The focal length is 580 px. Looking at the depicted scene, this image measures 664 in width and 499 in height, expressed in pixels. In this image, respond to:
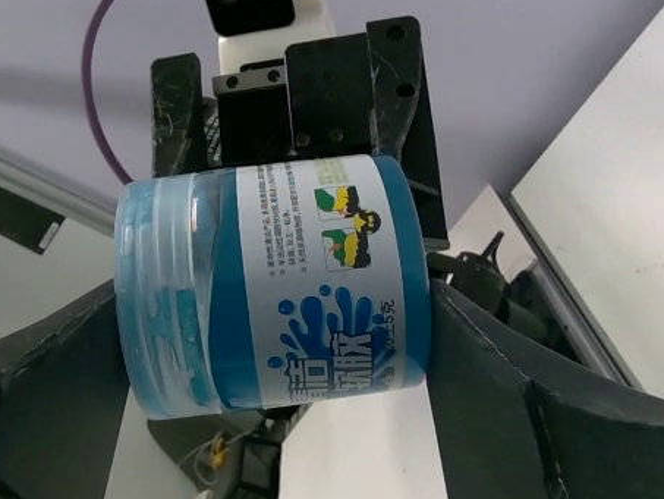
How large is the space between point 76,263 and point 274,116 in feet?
7.08

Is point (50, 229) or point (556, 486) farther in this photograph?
point (50, 229)

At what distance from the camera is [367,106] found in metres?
0.25

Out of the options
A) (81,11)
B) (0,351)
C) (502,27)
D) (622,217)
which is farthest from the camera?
(502,27)

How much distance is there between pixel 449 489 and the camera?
125 mm

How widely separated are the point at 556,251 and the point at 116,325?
0.57m

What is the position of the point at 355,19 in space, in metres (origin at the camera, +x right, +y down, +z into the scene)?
(0.028, -0.274, 0.675)

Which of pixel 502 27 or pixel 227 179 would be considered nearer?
pixel 227 179

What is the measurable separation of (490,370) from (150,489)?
2904 mm

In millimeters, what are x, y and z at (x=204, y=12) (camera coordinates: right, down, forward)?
(-148, -275, 645)

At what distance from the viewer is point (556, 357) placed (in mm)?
96

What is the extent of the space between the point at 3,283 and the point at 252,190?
246.3 centimetres

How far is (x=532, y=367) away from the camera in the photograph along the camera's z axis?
0.09 meters

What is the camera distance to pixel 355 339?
131mm

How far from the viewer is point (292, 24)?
0.28m

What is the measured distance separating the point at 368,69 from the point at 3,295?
242.2cm

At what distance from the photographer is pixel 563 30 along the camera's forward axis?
68.8 cm

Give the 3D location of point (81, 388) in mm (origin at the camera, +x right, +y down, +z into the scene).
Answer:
(-46, 26, 105)

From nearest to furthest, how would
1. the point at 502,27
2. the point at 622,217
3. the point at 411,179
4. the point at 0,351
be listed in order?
the point at 0,351 → the point at 411,179 → the point at 622,217 → the point at 502,27

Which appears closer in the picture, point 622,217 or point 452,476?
point 452,476

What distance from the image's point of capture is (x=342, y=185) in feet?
0.45

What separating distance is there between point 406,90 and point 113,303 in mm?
150

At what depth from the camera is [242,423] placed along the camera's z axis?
2.78m
